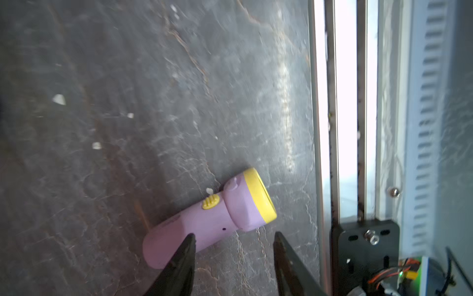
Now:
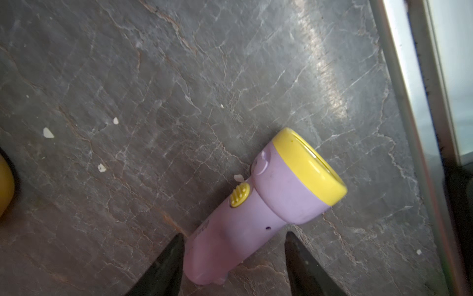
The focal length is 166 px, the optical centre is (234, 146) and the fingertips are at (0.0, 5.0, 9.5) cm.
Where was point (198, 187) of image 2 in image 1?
[175, 188]
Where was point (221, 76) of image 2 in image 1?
[222, 119]
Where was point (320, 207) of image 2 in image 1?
[260, 222]
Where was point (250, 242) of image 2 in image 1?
[208, 238]
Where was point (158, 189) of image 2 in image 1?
[140, 180]
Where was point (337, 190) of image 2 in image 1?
[271, 213]
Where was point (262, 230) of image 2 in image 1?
[220, 230]
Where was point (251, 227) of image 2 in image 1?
[213, 226]
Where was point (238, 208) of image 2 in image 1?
[208, 210]
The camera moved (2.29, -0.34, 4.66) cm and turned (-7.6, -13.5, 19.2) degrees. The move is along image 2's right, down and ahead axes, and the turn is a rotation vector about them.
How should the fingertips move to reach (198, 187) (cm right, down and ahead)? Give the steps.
Match in image 1: (175, 188)
Lens distortion: small
Without the rotation = (175, 188) rotated by (7.6, 13.5, -19.2) degrees = (229, 174)
Shift in x = 229 - 198 = 31 px
Pixels from centre = 229 - 234 = -5 px
Depth = (focal length · move right - pixels from centre · move ahead) / shift = (166 · 2.29 - (-5) · 4.66) / 31 = (380.14 - (-23.3)) / 31 = 403.44 / 31 = 13.0 cm
Right of the camera ≈ -2.8 cm
Down from the camera ≈ 3.0 cm
From the fingertips = (right, down, depth) - fingertips = (-2.8, 3.0, 13.0) - (0.0, 5.0, 9.5) = (-2.8, -2.0, 3.5) cm
Is that point where the fingertips would close? no
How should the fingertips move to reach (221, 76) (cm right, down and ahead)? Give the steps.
Match in image 1: (222, 119)
Lens distortion: small
Without the rotation = (222, 119) rotated by (7.6, 13.5, -19.2) degrees = (249, 95)
Shift in x = 249 - 221 = 28 px
Pixels from centre = 249 - 234 = 15 px
Depth = (focal length · move right - pixels from centre · move ahead) / shift = (166 · 2.29 - 15 · 4.66) / 28 = (380.14 - 69.9) / 28 = 310.24 / 28 = 11.1 cm
Right of the camera ≈ -0.9 cm
Down from the camera ≈ -4.4 cm
From the fingertips = (right, down, depth) - fingertips = (-0.9, -4.4, 11.1) - (0.0, 5.0, 9.5) = (-0.9, -9.4, 1.6) cm
Is that point where the fingertips would close? no
